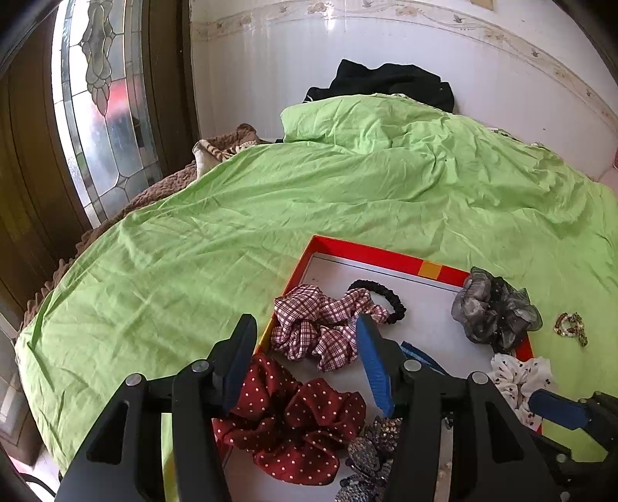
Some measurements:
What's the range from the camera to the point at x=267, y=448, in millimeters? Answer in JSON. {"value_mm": 110}
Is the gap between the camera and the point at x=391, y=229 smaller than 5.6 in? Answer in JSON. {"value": false}
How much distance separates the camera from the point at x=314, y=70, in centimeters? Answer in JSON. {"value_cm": 63.9}
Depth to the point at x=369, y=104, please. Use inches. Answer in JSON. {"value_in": 17.2}
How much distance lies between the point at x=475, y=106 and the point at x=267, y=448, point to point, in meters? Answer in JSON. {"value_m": 0.927}
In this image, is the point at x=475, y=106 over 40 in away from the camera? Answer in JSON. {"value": false}
